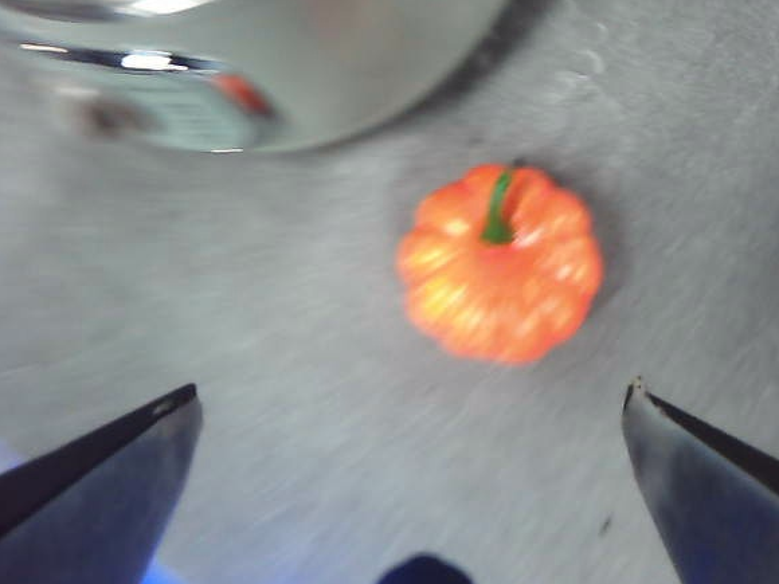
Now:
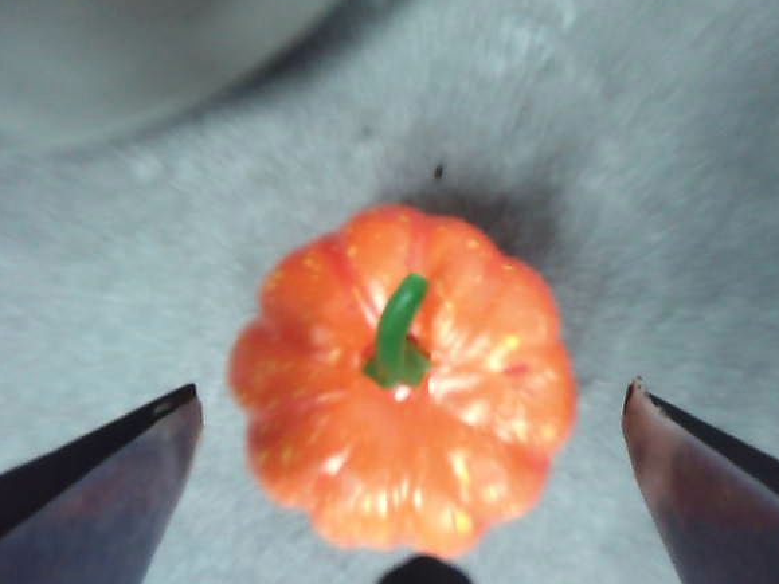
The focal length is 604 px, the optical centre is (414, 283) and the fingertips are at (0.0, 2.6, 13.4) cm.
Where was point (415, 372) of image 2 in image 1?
[505, 236]
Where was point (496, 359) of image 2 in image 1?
[550, 231]
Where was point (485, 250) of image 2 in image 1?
[545, 179]
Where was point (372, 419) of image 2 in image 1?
[480, 266]
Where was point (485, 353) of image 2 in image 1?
[544, 228]
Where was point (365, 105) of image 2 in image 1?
[475, 125]
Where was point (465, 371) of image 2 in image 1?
[532, 238]
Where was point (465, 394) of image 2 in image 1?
[532, 249]
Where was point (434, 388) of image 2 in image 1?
[515, 249]
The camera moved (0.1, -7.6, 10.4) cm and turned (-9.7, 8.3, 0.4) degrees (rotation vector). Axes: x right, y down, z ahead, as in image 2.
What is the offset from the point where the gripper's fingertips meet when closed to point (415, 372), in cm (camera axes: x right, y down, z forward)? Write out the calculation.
Same point in image 1: (505, 236)
Lens distortion: small
Corrected for the turn = (505, 236) rotated by (9.7, -8.3, -0.4) degrees = (417, 131)
Shift in y = 131 − 372 = -241 px
Pixels from centre = 131 − 283 = -152 px
Depth = (focal length × move down − pixels from centre × move ahead) ÷ shift = (604 × (-7.6) − (-152) × 10.4) ÷ (-241) = (-4590.4 − (-1580.8)) ÷ (-241) = -3009.6 ÷ (-241) = 12.5 cm
Right of the camera = (x − centre x) × depth ÷ focal length = (415 − 414) × 12.5 ÷ 604 = 0.0 cm
Down from the camera = (y − centre y) × depth ÷ focal length = (372 − 283) × 12.5 ÷ 604 = 1.8 cm
From the fingertips = (right, down, depth) − fingertips = (0.0, 1.8, 12.5) − (0.0, 2.6, 13.4) = (0.0, -0.8, -0.9) cm
Is that point where the fingertips would close? maybe
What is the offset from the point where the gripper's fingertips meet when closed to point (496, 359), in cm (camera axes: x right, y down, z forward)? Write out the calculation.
Same point in image 1: (550, 231)
Lens distortion: small
Corrected for the turn = (550, 231) rotated by (9.7, -8.3, -0.4) degrees = (462, 127)
Shift in y = 127 − 359 = -232 px
Pixels from centre = 127 − 283 = -156 px
Depth = (focal length × move down − pixels from centre × move ahead) ÷ shift = (604 × (-7.6) − (-156) × 10.4) ÷ (-232) = (-4590.4 − (-1622.4)) ÷ (-232) = -2968 ÷ (-232) = 12.8 cm
Right of the camera = (x − centre x) × depth ÷ focal length = (496 − 414) × 12.8 ÷ 604 = 1.7 cm
Down from the camera = (y − centre y) × depth ÷ focal length = (359 − 283) × 12.8 ÷ 604 = 1.6 cm
From the fingertips = (right, down, depth) − fingertips = (1.7, 1.6, 12.8) − (0.0, 2.6, 13.4) = (1.7, -1.0, -0.6) cm
Is that point where the fingertips would close? maybe
